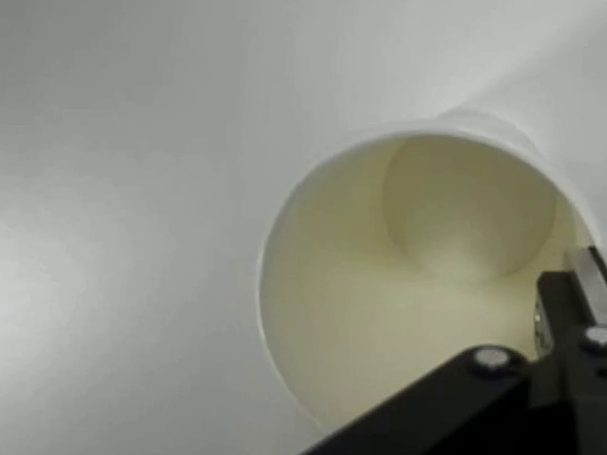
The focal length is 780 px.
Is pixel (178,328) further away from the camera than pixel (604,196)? Yes.
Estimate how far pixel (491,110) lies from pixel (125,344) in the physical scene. 174 mm.
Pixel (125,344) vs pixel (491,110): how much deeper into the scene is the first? 90 mm.
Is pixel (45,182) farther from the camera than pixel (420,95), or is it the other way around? Pixel (45,182).
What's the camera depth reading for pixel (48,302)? 329 mm.
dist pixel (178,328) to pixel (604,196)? 167 mm.
